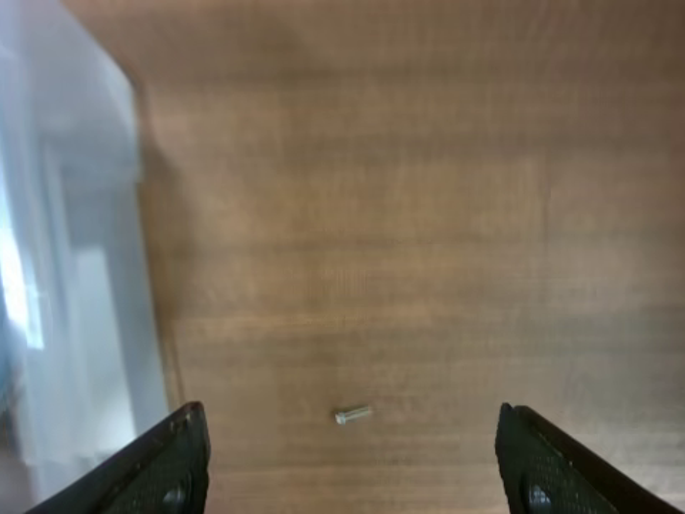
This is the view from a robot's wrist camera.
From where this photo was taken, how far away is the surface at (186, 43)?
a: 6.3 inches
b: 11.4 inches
b: 11.4 inches
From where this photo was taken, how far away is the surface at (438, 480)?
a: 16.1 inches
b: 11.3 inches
b: 11.3 inches
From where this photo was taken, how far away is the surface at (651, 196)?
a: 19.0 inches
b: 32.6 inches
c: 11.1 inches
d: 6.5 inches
c: 11.1 inches
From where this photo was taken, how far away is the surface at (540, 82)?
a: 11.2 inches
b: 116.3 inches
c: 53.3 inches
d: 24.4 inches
a: 11.2 inches
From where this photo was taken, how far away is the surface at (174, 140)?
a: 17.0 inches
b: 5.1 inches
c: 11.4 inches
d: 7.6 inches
c: 11.4 inches
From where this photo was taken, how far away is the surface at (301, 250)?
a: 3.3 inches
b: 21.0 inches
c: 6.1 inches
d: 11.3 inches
d: 11.3 inches
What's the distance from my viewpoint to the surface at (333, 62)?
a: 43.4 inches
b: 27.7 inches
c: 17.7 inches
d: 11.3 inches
d: 11.3 inches
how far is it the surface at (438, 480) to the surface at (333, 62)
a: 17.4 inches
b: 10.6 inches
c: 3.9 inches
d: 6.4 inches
b: 10.6 inches
